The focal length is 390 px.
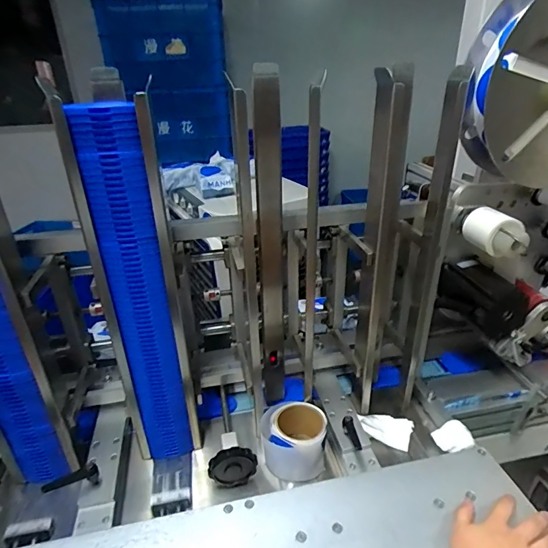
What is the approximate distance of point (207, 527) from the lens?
0.53 metres

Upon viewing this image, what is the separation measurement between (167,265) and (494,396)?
0.69 m

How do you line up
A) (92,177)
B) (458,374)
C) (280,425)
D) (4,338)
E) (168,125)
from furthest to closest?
(168,125) → (458,374) → (280,425) → (4,338) → (92,177)

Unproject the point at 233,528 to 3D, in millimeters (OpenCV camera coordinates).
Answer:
(-55, 342, 527)

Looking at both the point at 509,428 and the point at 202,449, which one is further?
the point at 509,428

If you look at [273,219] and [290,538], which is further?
[273,219]

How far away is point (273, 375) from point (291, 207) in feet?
1.20

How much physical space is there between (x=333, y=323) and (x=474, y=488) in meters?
0.36

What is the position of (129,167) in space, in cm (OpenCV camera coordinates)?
(-17.9, -13.3, 48.7)

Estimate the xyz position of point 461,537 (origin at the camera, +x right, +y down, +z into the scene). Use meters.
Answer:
(0.229, 0.321, 0.479)

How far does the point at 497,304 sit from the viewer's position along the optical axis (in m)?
0.71

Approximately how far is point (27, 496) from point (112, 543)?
20.5cm

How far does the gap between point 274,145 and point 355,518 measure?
1.736ft

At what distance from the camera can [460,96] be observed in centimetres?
51.5

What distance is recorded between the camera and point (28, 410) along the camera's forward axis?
1.955ft

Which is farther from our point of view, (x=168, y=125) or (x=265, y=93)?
(x=168, y=125)

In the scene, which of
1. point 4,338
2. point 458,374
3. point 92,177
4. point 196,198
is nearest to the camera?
point 92,177

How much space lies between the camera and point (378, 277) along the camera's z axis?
630 mm

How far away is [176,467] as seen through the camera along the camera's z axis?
25.96 inches

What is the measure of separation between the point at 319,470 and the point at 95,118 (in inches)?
23.79

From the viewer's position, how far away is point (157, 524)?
0.53 m

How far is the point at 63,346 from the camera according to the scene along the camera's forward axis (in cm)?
72.0

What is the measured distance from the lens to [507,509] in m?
0.51
